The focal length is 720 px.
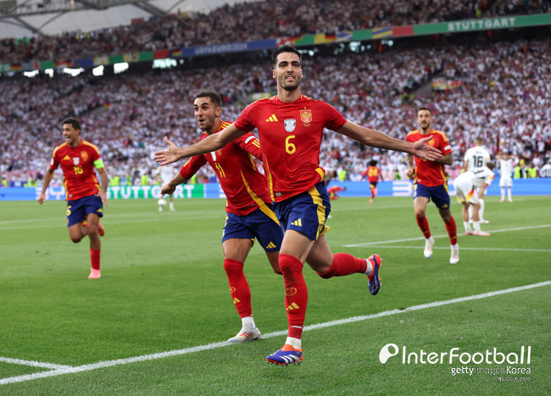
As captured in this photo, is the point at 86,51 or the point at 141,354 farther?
the point at 86,51

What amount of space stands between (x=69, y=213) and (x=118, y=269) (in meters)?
1.29

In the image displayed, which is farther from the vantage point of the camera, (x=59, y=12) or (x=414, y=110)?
(x=59, y=12)

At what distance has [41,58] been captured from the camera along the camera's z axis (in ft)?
195

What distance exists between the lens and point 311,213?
5.46 metres

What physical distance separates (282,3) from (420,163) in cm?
4395

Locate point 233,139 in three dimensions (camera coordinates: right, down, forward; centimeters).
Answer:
(-33, -47, 571)

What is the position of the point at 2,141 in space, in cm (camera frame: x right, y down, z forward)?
(-2120, -442, 5572)

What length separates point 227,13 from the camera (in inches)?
2164

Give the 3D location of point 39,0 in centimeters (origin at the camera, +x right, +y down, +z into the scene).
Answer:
(-1845, -1543, 5597)

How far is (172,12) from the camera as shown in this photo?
188 feet

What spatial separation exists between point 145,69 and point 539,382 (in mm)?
56556

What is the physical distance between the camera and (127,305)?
7.91 m

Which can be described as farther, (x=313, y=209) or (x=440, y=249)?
(x=440, y=249)

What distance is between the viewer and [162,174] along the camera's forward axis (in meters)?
29.7

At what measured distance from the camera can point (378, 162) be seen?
133 ft

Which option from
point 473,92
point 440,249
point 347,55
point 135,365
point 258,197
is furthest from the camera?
point 347,55

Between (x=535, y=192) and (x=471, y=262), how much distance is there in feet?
77.7

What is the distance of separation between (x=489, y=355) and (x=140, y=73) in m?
55.8

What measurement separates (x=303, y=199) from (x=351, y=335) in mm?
1311

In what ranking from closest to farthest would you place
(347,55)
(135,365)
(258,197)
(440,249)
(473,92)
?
(135,365) → (258,197) → (440,249) → (473,92) → (347,55)

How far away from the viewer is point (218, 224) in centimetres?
2011

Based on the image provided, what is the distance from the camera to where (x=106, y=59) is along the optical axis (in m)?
57.0
